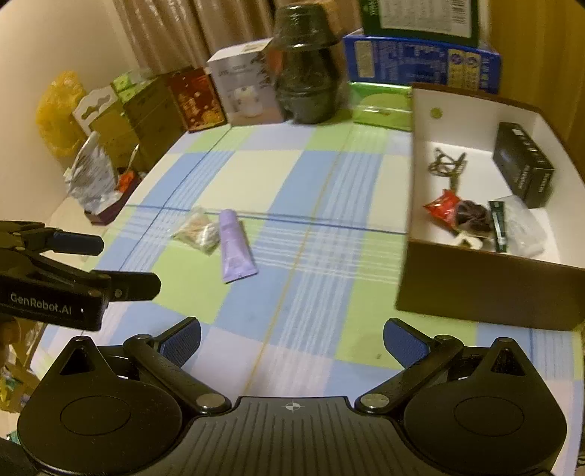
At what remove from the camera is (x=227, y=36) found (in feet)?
3.915

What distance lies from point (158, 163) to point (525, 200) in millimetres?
724

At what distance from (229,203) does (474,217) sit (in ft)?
1.175

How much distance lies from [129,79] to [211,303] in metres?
1.350

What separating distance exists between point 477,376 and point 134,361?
9.9 centimetres

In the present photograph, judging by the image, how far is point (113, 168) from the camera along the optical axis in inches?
41.11

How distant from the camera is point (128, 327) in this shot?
1.068 ft

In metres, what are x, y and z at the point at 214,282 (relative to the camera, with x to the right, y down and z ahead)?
(-0.100, 0.056, 0.348)

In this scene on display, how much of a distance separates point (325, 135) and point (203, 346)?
431 millimetres

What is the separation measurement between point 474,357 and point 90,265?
56.7 cm

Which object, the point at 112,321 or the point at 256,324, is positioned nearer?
the point at 256,324

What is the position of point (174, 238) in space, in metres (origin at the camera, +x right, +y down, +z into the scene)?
(-0.187, 0.000, 0.419)

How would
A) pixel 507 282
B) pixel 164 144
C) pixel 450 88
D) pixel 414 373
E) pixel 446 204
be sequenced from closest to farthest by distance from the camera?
1. pixel 414 373
2. pixel 507 282
3. pixel 446 204
4. pixel 450 88
5. pixel 164 144

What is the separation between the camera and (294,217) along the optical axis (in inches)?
15.55

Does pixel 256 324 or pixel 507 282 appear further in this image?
pixel 256 324

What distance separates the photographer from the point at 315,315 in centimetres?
29.4

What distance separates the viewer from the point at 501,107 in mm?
333

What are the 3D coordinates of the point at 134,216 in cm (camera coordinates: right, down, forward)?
(-30.7, -4.6, 48.5)

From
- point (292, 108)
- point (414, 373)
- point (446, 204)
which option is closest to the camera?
point (414, 373)

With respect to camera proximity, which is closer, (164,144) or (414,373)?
(414,373)

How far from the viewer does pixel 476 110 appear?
0.361m

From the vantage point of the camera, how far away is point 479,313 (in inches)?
9.16

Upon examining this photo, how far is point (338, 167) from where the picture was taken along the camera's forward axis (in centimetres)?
44.9
